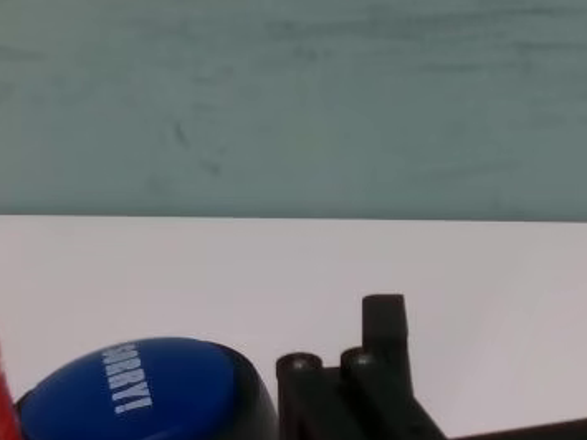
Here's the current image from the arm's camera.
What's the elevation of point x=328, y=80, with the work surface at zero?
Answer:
7.3 centimeters
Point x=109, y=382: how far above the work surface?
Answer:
4.4 centimeters
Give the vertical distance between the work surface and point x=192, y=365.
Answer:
4.0 centimeters
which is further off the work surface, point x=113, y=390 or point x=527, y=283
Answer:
Point x=113, y=390
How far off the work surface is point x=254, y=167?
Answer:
2.6 centimeters
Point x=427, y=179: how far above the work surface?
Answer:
2.0 centimeters
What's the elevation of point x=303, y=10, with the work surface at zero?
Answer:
10.8 centimeters
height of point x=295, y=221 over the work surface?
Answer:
0.0 centimeters
